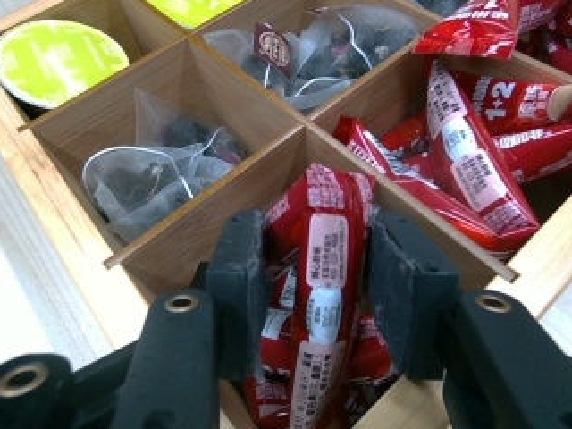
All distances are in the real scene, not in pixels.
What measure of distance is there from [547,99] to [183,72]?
13.0 cm

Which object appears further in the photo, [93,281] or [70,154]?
[70,154]

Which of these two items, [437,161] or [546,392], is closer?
[546,392]

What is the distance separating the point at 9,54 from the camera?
0.524 feet

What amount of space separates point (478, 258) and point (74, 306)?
16.9 cm

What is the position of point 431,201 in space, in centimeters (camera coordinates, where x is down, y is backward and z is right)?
(-0.4, -10.9, 4.1)

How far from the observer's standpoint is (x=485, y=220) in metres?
0.105

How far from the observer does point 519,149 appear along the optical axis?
12.0 centimetres

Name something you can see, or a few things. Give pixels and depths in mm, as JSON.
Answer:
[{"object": "wooden divider", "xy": [199, 222], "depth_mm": 113}]

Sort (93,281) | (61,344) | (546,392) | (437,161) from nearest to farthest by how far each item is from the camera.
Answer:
(546,392) < (93,281) < (437,161) < (61,344)

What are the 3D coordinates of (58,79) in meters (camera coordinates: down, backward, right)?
(-0.057, -0.161, -0.096)

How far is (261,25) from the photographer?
0.152m

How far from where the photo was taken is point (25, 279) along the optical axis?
0.611 feet

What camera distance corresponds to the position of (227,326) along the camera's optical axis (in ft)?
0.233

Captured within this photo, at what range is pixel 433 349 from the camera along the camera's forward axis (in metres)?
0.070

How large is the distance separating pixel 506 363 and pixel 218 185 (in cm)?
8.2

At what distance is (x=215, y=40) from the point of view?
0.142 metres

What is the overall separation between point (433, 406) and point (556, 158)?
0.089m
